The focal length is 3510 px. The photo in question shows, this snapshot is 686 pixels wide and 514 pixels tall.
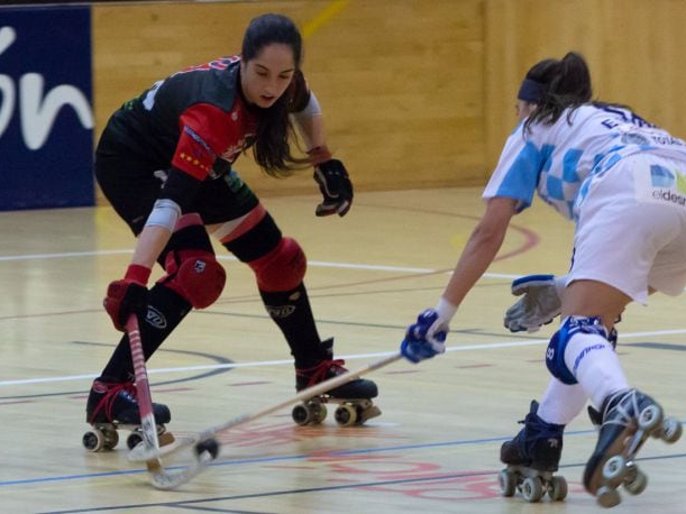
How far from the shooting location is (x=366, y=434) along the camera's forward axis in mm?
11894

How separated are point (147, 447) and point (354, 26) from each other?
60.3 feet

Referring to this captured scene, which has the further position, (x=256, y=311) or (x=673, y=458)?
(x=256, y=311)

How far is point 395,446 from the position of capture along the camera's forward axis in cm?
1144

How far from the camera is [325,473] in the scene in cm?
1068

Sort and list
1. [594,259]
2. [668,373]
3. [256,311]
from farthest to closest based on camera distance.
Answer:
[256,311]
[668,373]
[594,259]

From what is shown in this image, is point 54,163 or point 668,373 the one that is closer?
point 668,373

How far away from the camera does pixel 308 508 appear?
9.65 m

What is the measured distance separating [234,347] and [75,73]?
11366 mm

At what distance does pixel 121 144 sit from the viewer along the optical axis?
466 inches

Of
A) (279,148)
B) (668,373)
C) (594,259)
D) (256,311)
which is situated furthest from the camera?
(256,311)

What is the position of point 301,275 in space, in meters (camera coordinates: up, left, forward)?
(-0.07, 0.15, 12.34)

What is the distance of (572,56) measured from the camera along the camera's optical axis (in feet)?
33.4

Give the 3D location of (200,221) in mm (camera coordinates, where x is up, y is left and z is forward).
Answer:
(119, 480, 11831)

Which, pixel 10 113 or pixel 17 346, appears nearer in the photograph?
pixel 17 346

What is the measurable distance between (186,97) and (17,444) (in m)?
1.30

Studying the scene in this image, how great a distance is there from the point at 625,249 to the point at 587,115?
0.62 m

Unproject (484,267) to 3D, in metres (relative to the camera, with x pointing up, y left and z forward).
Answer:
(-0.03, -0.39, 9.68)

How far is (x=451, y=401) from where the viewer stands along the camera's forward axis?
12.9 meters

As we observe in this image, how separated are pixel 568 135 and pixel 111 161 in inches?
96.5

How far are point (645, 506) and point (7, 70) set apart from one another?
55.6 ft

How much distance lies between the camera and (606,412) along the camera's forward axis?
8852 mm

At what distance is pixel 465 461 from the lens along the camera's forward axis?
10854 millimetres
